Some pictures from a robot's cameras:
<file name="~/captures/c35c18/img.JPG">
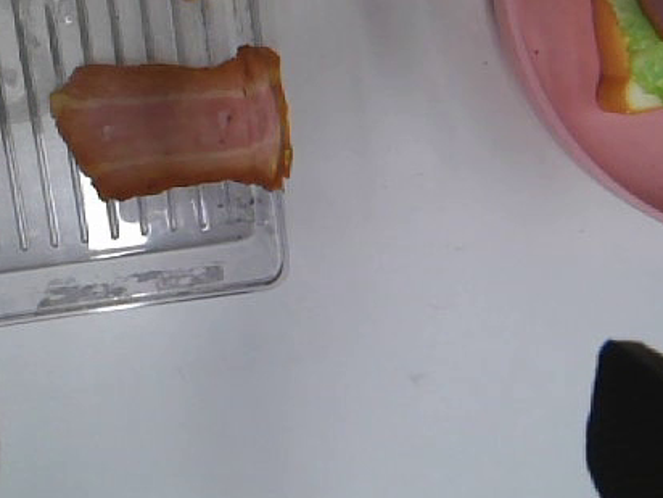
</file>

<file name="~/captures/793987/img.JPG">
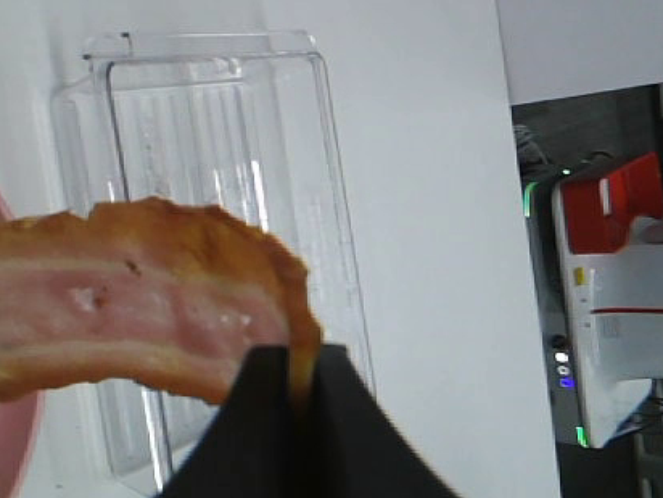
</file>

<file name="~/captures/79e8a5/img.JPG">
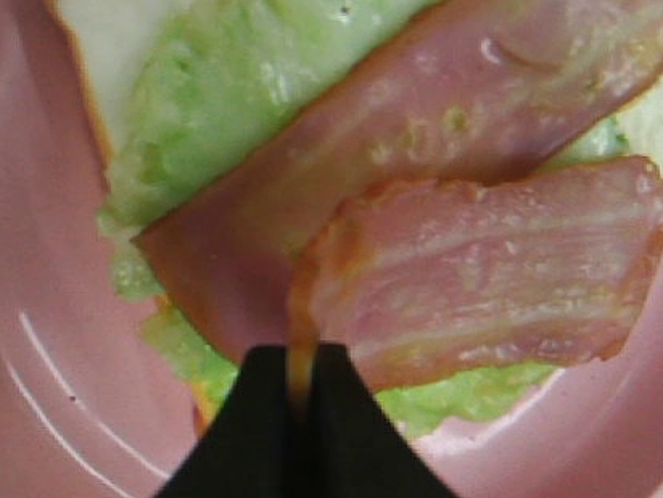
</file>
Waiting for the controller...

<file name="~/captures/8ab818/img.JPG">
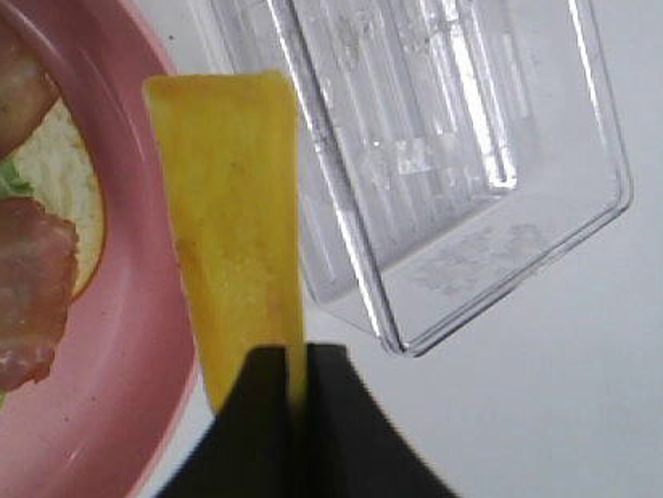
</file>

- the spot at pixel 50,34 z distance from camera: 21.5 cm
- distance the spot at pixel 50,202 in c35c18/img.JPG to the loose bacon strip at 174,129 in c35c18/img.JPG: 5.4 cm
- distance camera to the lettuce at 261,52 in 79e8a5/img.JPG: 14.3 cm
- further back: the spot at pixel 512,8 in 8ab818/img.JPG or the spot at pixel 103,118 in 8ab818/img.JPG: The spot at pixel 512,8 in 8ab818/img.JPG
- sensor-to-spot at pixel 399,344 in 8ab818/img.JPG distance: 25.6 cm
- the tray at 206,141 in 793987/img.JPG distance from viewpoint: 40.0 cm
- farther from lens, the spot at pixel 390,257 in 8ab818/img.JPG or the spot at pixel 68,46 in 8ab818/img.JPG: The spot at pixel 390,257 in 8ab818/img.JPG
